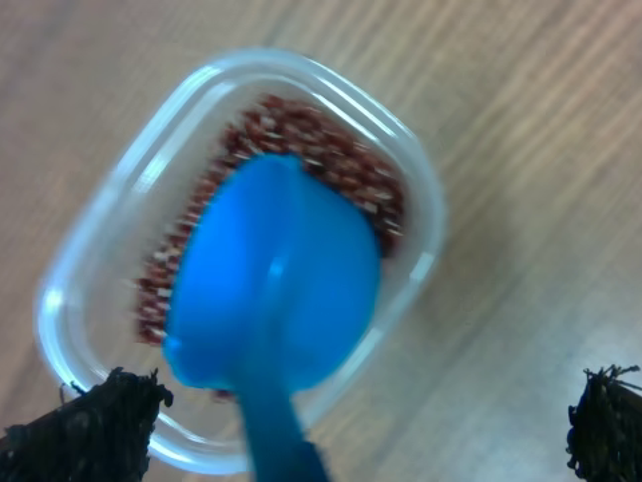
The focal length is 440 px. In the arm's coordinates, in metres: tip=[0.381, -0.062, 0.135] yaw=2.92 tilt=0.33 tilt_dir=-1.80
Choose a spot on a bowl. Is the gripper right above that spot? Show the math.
Bowl: at (84, 316)
Spot straight below the gripper: (371, 309)
Error right in the picture ~ -0.116 m
Error up in the picture ~ -0.006 m
Picture right, in the arm's axes = (cos(yaw), sin(yaw)) = (cos(2.92), sin(2.92)) = (-0.976, 0.220)
Picture up, in the arm's axes = (-sin(yaw), cos(yaw)) = (-0.220, -0.976)
Move = error right * picture right + error up * picture up = -0.116 * (-0.976, 0.220) + (-0.006) * (-0.220, -0.976) = (0.115, -0.020) m
New position = tip + move = (0.381, -0.062) + (0.115, -0.020) = (0.496, -0.082) m
Distance to move = sqrt(0.115**2 + (-0.020)**2) = 0.117 m
Lined up (within 0.02 m)? 0.117 >= 0.02, so no
